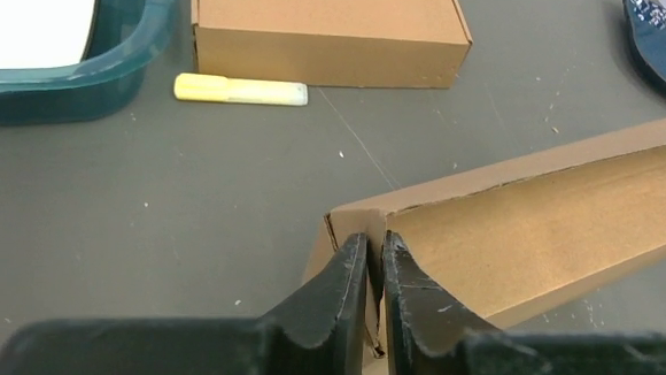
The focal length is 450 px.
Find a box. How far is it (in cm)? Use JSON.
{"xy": [310, 0], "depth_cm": 41.5}
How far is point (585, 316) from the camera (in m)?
0.396
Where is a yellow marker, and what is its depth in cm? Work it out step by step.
Location: (190, 86)
Edges: (174, 86), (306, 93)
Size in pixels = √((306 - 174)² + (93 - 86)²) = 132 px
Real size ≈ 11.6 cm
Depth = focal length × real size / size in pixels = 450 × 11.6 / 132 = 39.5 cm
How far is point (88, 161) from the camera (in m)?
0.353
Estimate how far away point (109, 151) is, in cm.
36.2
